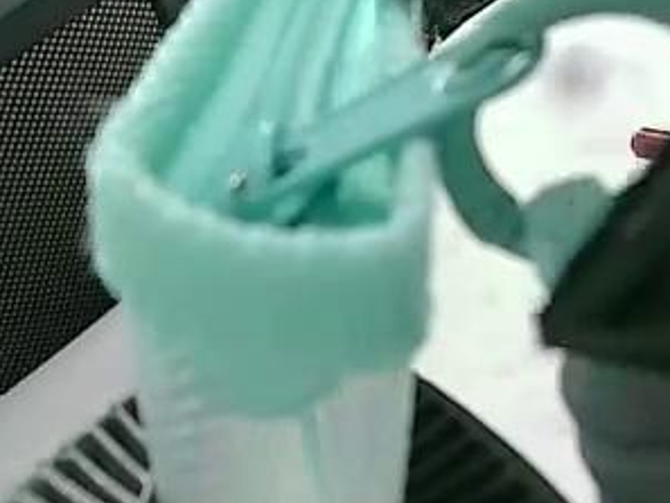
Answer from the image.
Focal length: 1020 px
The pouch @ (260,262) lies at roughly 78 millimetres from the camera.
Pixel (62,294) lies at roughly 506 millimetres from the camera.
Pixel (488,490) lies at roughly 103 millimetres from the camera.
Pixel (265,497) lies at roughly 92 millimetres from the camera.
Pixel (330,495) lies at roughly 92 millimetres from the camera.
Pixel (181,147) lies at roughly 88 millimetres from the camera.
